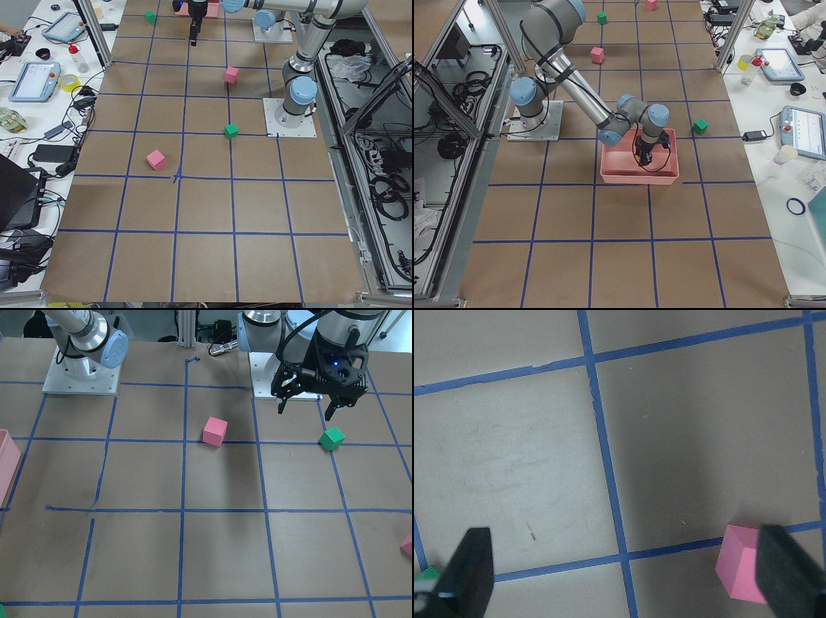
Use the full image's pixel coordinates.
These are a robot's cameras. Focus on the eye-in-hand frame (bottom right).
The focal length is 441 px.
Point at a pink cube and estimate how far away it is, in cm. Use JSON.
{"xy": [743, 566], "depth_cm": 45.5}
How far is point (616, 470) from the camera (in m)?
0.502
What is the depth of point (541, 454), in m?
0.499
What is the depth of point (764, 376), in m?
0.481
